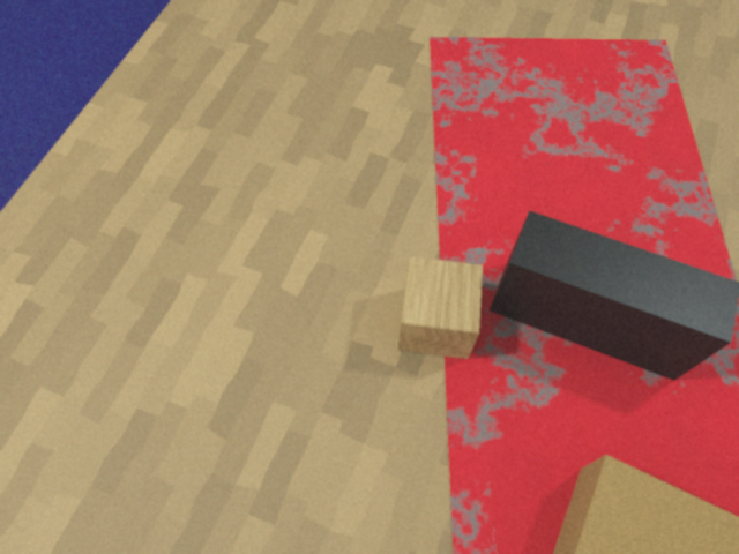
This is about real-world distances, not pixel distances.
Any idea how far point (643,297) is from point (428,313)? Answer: about 13.7 cm
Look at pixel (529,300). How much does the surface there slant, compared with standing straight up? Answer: about 0°
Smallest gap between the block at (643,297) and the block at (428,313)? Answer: about 1.4 cm
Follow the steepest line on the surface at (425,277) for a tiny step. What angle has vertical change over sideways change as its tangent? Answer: about 0°
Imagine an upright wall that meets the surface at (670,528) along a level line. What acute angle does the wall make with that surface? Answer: about 90°
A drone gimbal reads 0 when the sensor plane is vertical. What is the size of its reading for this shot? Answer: about 63°
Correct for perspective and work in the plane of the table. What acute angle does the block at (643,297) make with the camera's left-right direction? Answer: about 23°
